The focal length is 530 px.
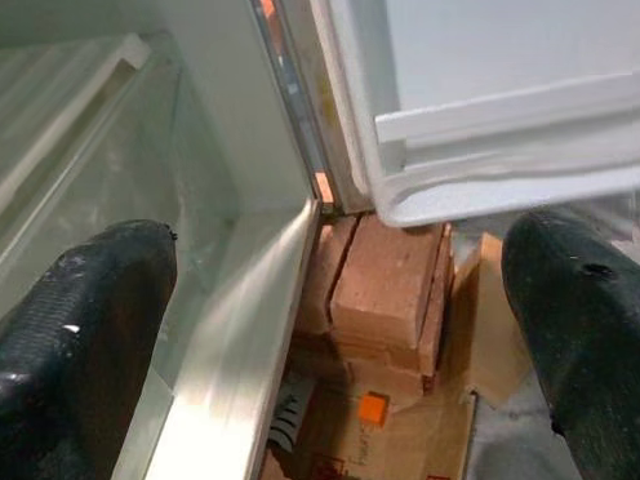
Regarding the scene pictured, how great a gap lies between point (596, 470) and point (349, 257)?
530 millimetres

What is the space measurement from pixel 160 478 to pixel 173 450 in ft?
0.071

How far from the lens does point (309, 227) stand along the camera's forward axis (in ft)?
1.890

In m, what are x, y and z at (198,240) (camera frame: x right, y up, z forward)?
(-0.122, -0.001, 0.520)

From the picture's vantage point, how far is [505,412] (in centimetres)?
66.6

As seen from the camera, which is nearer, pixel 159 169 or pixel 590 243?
pixel 590 243

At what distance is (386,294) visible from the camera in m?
0.564

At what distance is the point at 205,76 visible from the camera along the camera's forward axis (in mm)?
478

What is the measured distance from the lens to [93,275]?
6.9cm

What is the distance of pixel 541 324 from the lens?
0.286ft

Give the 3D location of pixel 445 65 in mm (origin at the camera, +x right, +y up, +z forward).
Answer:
(106, 148, 437)

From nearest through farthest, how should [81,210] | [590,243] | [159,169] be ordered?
[590,243]
[81,210]
[159,169]

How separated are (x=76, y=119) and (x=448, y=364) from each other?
519mm

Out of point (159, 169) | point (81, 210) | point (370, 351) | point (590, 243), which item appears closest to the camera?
point (590, 243)

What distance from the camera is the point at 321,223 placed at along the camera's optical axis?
62.1 centimetres

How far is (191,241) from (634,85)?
401 millimetres

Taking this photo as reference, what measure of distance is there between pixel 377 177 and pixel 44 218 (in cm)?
26.4

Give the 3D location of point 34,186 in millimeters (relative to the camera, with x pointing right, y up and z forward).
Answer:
(-181, 34, 322)

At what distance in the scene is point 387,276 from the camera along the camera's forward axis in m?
0.578

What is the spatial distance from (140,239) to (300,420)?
656 millimetres

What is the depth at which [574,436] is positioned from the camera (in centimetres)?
7.9

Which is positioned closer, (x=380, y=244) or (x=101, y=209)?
(x=101, y=209)

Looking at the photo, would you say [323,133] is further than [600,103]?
Yes
